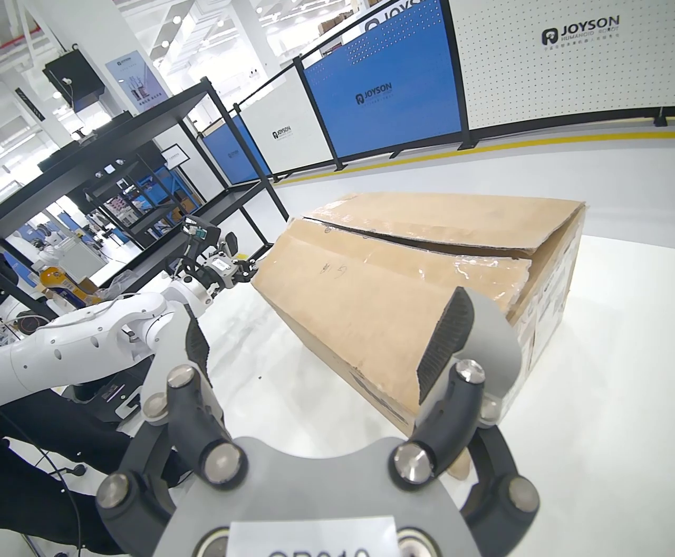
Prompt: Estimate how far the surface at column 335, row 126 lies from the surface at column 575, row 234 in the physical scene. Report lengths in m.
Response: About 3.09 meters.

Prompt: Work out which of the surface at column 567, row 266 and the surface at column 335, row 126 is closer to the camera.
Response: The surface at column 567, row 266.

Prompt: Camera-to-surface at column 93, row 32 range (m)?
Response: About 2.55 meters.

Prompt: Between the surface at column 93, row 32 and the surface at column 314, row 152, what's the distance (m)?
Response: About 2.97 meters.

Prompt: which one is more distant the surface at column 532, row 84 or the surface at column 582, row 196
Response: The surface at column 532, row 84.

